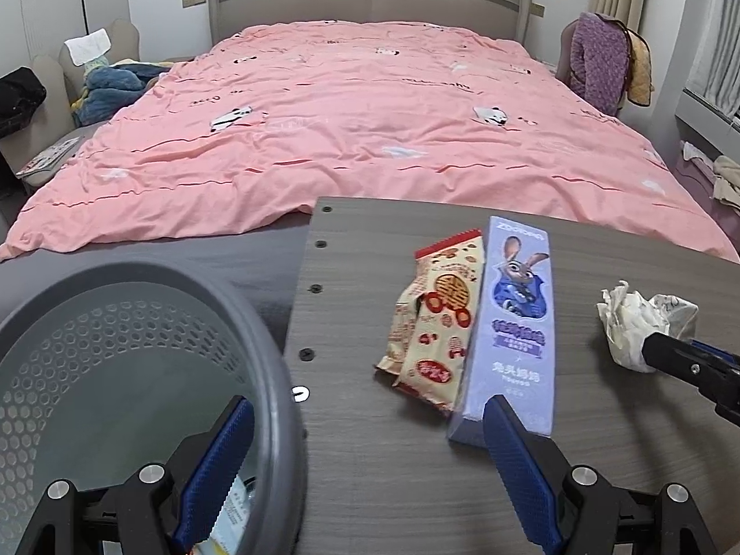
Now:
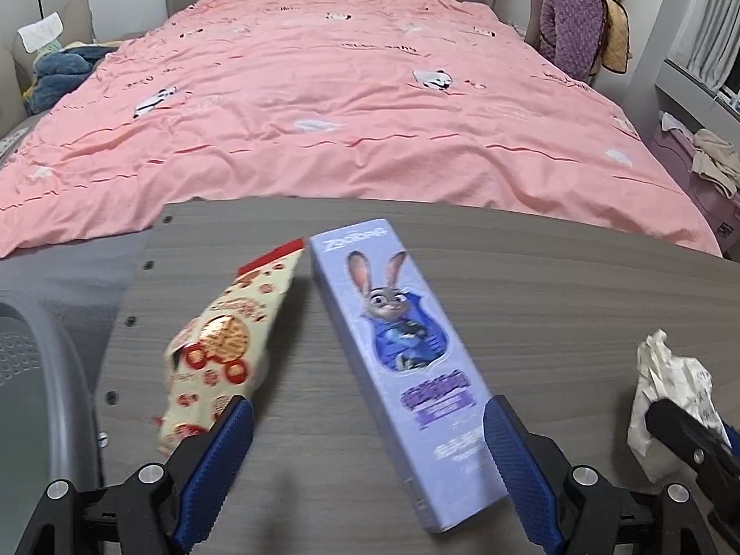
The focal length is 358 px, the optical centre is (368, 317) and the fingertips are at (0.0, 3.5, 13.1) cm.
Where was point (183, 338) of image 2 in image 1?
[419, 289]
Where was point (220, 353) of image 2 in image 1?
[451, 302]
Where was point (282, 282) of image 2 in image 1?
[480, 256]
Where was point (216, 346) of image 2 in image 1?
[447, 296]
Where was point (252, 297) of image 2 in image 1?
[464, 264]
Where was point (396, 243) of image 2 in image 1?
[544, 241]
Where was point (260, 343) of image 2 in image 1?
[476, 298]
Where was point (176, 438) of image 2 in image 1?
[417, 373]
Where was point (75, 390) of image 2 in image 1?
[274, 343]
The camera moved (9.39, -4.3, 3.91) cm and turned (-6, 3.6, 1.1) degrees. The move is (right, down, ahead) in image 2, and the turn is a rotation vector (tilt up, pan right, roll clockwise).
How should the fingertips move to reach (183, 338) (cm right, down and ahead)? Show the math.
Same point in image 1: (419, 289)
Lens distortion: too large to triangulate
Depth by eye ≈ 13.9 cm
Right of the camera ≈ -8.0 cm
Down from the camera ≈ 0.9 cm
Offset = (right, down, depth) - fingertips = (-8.0, 0.9, 13.9) - (0.0, 3.5, 13.1) = (-8.0, -2.6, 0.8) cm
Between the fingers? no
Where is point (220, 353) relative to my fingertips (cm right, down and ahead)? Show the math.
Same point in image 1: (451, 302)
Lens distortion: small
Without the rotation = (451, 302) rotated by (6, -3.6, -1.1) degrees = (428, 263)
Parallax in x = 428 - 220 = 208 px
Pixels from centre = 428 - 368 = 60 px
Depth = (focal length · move right - pixels from centre · move ahead) / parallax = (358 · 9.39 - 60 · 3.91) / 208 = (3361.62 - 234.6) / 208 = 3127.02 / 208 = 15.0 cm
Right of the camera ≈ -6.6 cm
Down from the camera ≈ 1.6 cm
Offset = (right, down, depth) - fingertips = (-6.6, 1.6, 15.0) - (0.0, 3.5, 13.1) = (-6.6, -1.9, 1.9) cm
Between the fingers? no
